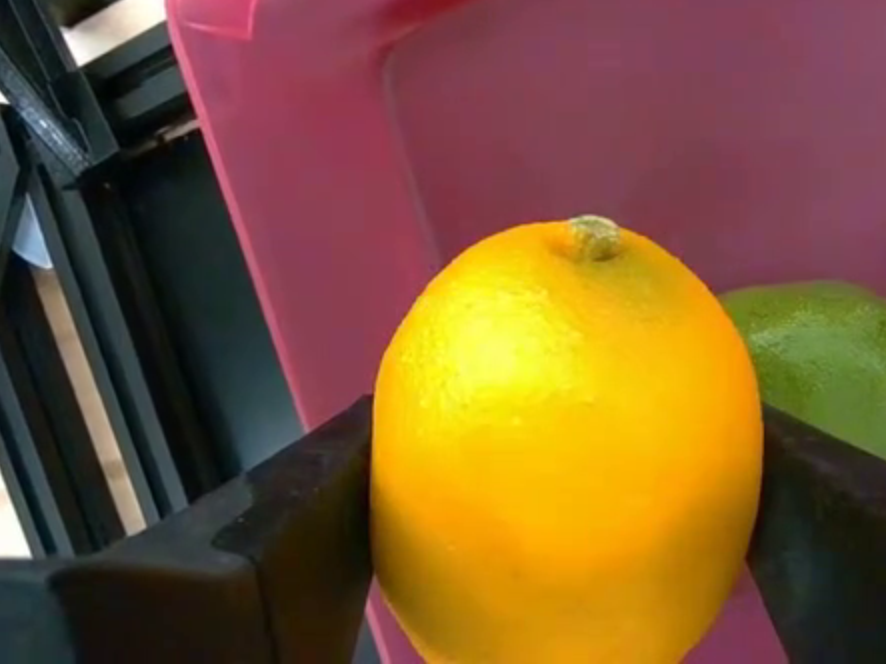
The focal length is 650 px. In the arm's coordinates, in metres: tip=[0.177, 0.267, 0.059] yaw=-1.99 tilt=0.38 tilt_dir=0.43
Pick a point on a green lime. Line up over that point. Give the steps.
Green lime: at (841, 361)
Spot straight below the gripper: (557, 423)
Error right in the image ≈ 0.048 m
Error up in the image ≈ 0.008 m
Image right, in the arm's axes = (cos(yaw), sin(yaw)) = (cos(-1.99), sin(-1.99)) = (-0.407, -0.913)
Image up, in the arm's axes = (-sin(yaw), cos(yaw)) = (0.913, -0.407)
Move = error right × image right + error up × image up = 0.048 × (-0.407, -0.913) + 0.008 × (0.913, -0.407) = (-0.012, -0.047) m
New position = tip + move = (0.177, 0.267) + (-0.012, -0.047) = (0.165, 0.220) m
Distance to move = √((-0.012)² + (-0.047)²) = 0.049 m
Lined up already (within 0.02 m)? 0.049 ≥ 0.02, so no
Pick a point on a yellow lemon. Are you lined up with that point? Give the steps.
Yellow lemon: at (571, 445)
Spot straight below the gripper: (557, 423)
Error right in the image ≈ 0.009 m
Error up in the image ≈ 0.007 m, ignoring height (the point only appears below the landing spot because of the viewpoint)
Image right, in the arm's axes = (cos(yaw), sin(yaw)) = (cos(-1.99), sin(-1.99)) = (-0.407, -0.913)
Image up, in the arm's axes = (-sin(yaw), cos(yaw)) = (0.913, -0.407)
Move = error right × image right + error up × image up = 0.009 × (-0.407, -0.913) + 0.007 × (0.913, -0.407) = (0.003, -0.011) m
New position = tip + move = (0.177, 0.267) + (0.003, -0.011) = (0.180, 0.256) m
Distance to move = √(0.003² + (-0.011)²) = 0.011 m
Lined up (within 0.02 m)? 0.011 < 0.02, so yes
